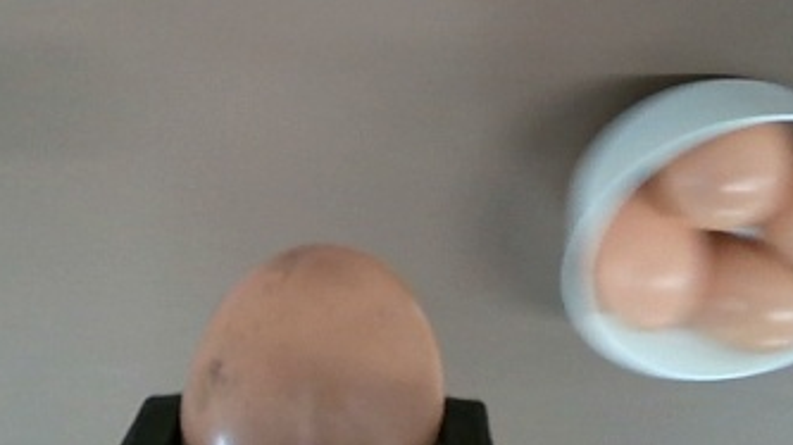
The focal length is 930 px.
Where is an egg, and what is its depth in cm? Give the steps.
Location: (315, 410)
Edges: (182, 414), (441, 414)
Apparent size = 441 - 182 = 259 px
True size ≈ 4.0 cm
Depth = focal length × true size / apparent size = 930 × 4.0 / 259 = 14.4 cm
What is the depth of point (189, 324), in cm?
38.2
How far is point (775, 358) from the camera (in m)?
0.341
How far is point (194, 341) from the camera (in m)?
0.387
